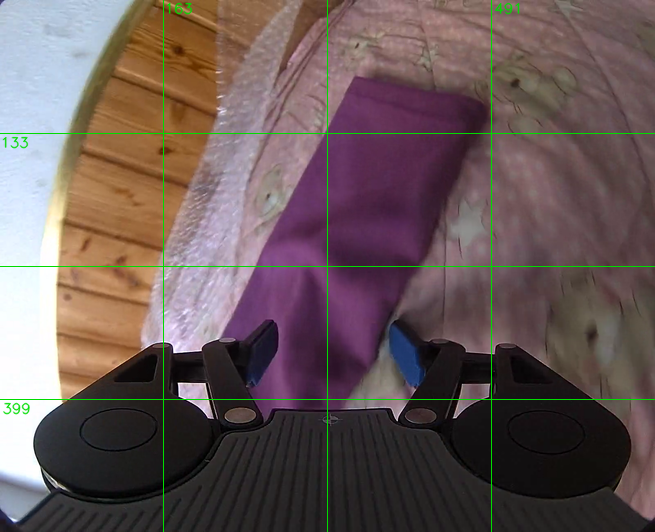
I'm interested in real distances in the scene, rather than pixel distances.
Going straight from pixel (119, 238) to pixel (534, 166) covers 38 cm.
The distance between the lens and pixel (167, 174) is 28 cm.
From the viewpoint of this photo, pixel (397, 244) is 16 cm away.
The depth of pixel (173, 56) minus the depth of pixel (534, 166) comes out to 9 cm.
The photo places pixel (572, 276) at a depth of 10 cm.
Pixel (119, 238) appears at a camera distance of 28 cm.
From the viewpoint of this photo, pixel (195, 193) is 31 cm away.
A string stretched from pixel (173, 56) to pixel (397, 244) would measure 28 cm.
